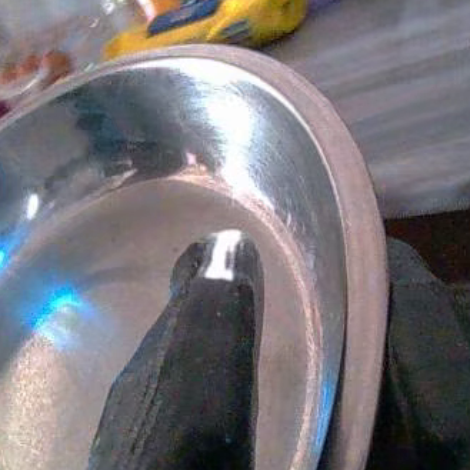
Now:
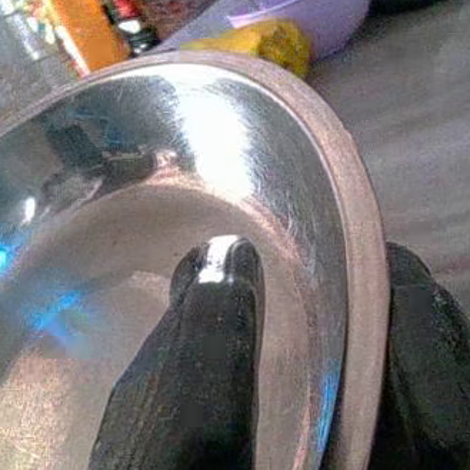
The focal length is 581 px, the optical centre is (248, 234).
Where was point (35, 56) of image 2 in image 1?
[109, 10]
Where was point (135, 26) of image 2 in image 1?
out of view
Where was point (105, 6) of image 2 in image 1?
out of view
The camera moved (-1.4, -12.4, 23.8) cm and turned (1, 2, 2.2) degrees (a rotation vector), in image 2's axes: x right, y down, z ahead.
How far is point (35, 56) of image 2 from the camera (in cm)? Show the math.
Match in image 1: (109, 10)
Lens distortion: small
With the camera's turn undone = (109, 10) rotated by (-1, -2, -2.2) degrees = (80, 25)
Parallax in x = 80 - 35 = 45 px
Pixels from centre = 80 - 248 = -168 px
Depth = (focal length * move right - pixels from centre * move ahead) / parallax = (581 * (-1.4) - (-168) * 23.8) / 45 = (-813.4 - (-3998.4)) / 45 = 3185 / 45 = 70.8 cm
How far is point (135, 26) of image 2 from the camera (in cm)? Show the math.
Match in image 1: out of view, so can't triangulate
Depth ~ 58.8 cm
